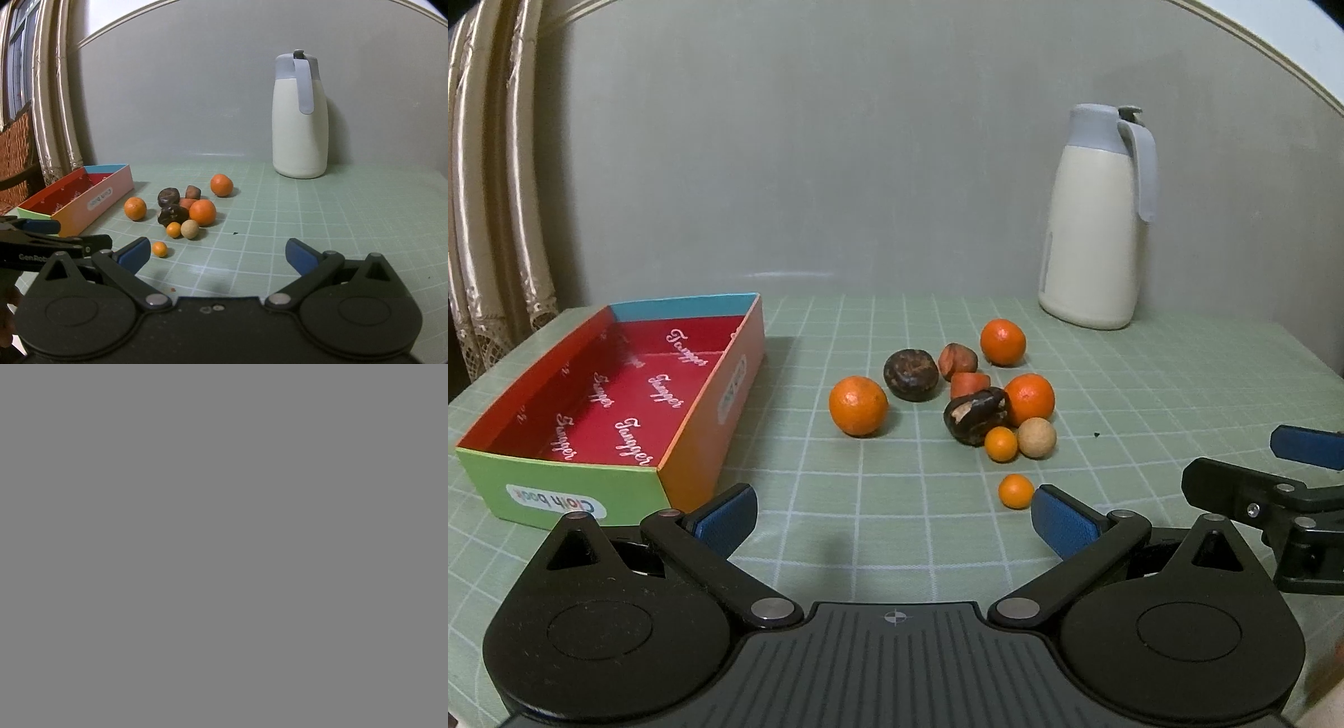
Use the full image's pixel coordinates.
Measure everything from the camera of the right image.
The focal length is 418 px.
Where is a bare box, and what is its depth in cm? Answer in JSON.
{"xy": [617, 402], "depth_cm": 28.9}
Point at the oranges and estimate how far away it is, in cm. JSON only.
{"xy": [857, 405], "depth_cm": 25.7}
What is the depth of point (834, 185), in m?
0.498
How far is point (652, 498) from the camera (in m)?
0.157
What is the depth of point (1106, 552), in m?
0.076
